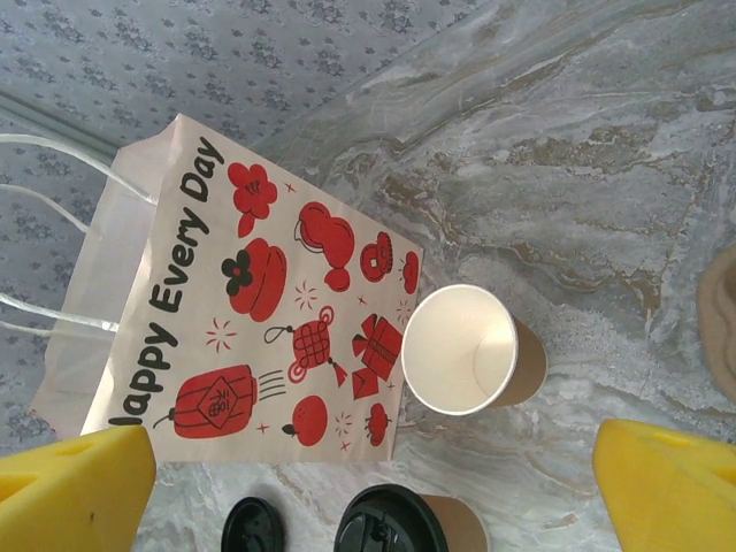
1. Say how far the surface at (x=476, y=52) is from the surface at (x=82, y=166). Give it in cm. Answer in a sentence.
The surface at (x=82, y=166) lies at a distance from the surface at (x=476, y=52) of about 67.6 centimeters.
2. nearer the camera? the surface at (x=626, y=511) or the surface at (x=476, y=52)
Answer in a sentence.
Of the surface at (x=626, y=511) and the surface at (x=476, y=52), the one in front from the camera's view is the surface at (x=626, y=511).
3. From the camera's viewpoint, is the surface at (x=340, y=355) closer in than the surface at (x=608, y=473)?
nope
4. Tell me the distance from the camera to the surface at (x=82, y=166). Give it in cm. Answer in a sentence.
The surface at (x=82, y=166) has a depth from the camera of 76.8 centimeters.
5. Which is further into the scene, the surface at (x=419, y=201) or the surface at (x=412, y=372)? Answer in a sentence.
Comparing how far the surface at (x=419, y=201) and the surface at (x=412, y=372) are from the camera, the farther is the surface at (x=419, y=201).
